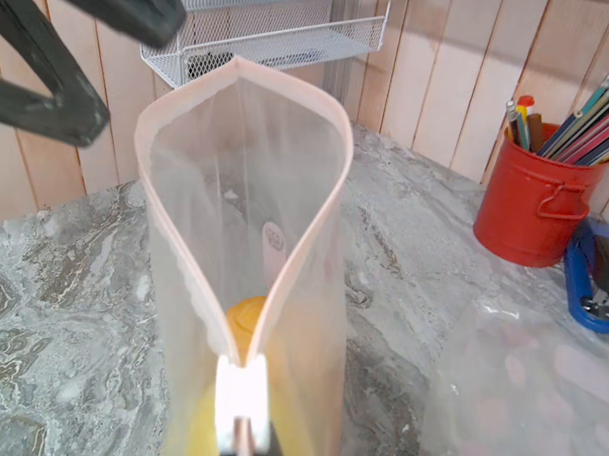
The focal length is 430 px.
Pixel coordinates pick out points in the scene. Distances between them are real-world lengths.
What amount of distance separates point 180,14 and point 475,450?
341mm

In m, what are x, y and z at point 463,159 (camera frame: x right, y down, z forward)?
(0.229, -0.097, 0.658)

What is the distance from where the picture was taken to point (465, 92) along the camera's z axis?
631mm

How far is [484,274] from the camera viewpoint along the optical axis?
47.9 cm

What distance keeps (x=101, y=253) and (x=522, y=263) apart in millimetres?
459

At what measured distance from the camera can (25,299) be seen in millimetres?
384

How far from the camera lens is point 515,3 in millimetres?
551

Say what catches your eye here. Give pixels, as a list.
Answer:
- zipper bag (242,200)
- white slider (242,403)

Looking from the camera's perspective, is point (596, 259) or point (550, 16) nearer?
point (596, 259)

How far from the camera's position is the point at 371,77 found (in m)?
0.747

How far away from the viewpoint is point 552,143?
1.360 ft

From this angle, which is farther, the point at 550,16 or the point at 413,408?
the point at 550,16

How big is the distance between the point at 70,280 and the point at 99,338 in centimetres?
8.6

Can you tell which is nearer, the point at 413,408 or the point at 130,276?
the point at 413,408

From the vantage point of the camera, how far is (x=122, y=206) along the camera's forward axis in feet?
1.684

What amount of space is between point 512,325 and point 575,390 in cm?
6.7

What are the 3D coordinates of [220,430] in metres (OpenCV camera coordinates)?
(-0.016, 0.034, 0.079)

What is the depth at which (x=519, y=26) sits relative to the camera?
0.556 meters
